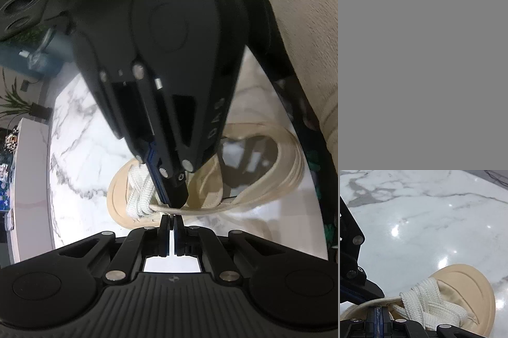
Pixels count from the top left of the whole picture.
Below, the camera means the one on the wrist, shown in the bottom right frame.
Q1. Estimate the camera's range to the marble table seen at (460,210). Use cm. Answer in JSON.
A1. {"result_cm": 41.8}

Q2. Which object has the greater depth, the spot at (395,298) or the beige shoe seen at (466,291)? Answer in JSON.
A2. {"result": "beige shoe seen at (466,291)"}

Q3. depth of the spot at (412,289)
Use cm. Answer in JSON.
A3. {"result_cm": 18.4}

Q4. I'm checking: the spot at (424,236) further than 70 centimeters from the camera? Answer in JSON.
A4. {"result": false}

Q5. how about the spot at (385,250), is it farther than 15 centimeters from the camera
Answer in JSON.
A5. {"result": true}

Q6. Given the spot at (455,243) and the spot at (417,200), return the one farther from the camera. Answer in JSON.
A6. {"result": "spot at (417,200)"}

